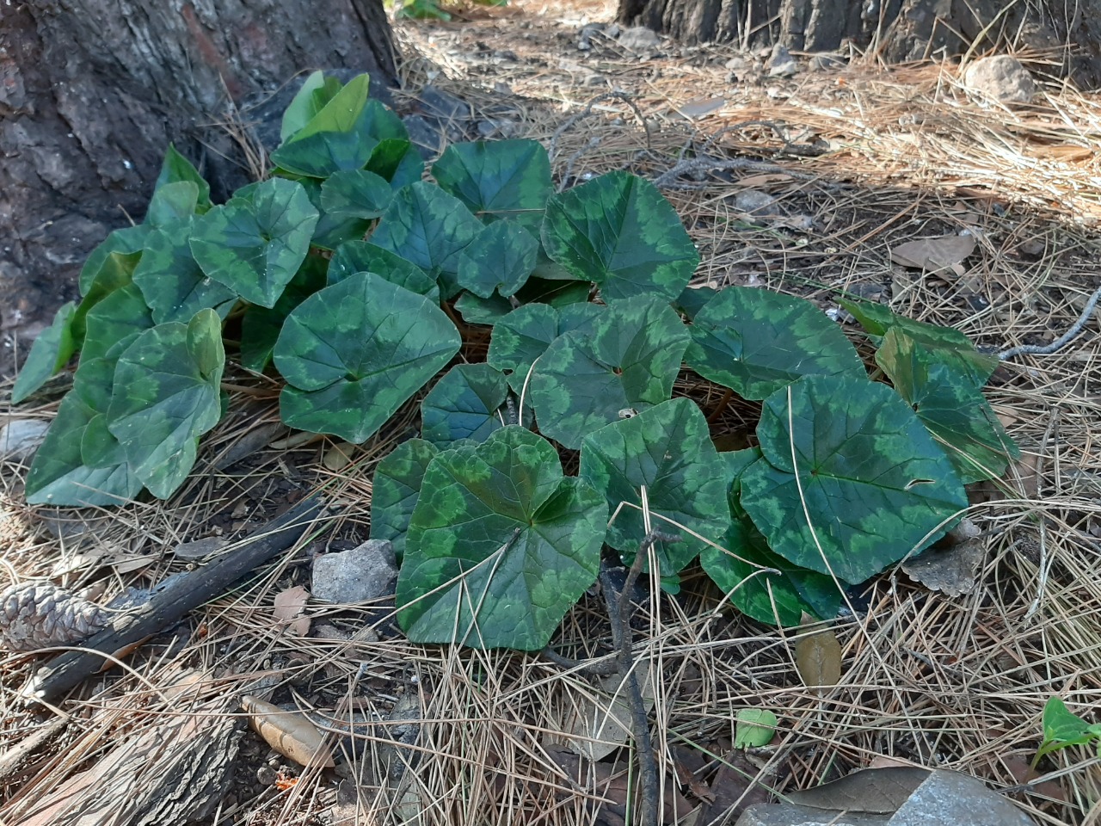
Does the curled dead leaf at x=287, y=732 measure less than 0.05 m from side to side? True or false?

True.

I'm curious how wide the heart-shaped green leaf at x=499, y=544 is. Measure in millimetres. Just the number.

99

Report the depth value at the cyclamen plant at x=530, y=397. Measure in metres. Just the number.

0.445

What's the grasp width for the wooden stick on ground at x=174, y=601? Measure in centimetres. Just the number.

1.7

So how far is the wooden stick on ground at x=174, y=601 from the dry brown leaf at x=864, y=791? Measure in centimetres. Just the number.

31.4

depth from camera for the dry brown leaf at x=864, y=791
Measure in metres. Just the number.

0.341

